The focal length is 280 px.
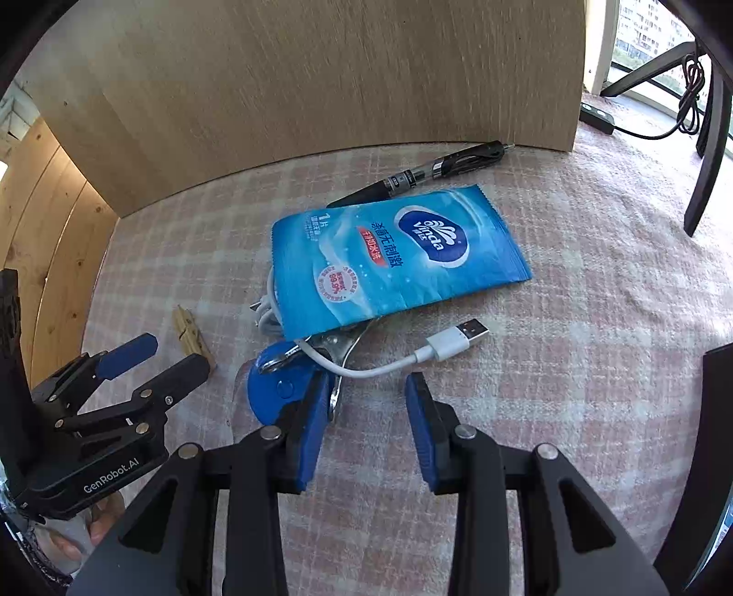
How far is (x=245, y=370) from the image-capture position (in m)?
0.155

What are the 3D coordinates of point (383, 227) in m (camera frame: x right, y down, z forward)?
(0.007, -0.036, 0.126)

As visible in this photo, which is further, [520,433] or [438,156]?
[438,156]

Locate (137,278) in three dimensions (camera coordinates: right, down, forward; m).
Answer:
(-0.245, -0.028, 0.225)

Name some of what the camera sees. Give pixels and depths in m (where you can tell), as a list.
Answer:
- blue wet-wipe packet [398,261]: 0.118 m
- blue round disc [270,390]: 0.132 m
- metal nail clipper [334,344]: 0.120 m
- white USB cable [453,344]
- black pen [425,176]: 0.153 m

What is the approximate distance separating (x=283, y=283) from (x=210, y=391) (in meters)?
0.105

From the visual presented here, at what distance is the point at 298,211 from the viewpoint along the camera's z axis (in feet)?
0.589

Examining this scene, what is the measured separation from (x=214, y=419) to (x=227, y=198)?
0.177 metres

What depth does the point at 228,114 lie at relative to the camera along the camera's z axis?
0.525 feet

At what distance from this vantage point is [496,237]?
13.1 centimetres

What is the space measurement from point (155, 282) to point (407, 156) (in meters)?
0.243

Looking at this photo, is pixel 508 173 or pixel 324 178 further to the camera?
pixel 324 178

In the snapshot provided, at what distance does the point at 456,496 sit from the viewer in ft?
0.347

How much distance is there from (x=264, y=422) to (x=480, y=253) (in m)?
0.136

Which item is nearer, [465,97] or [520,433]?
[520,433]

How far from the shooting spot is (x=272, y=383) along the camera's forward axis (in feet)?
0.435

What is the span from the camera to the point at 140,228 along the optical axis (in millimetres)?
256

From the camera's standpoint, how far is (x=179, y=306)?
0.619ft
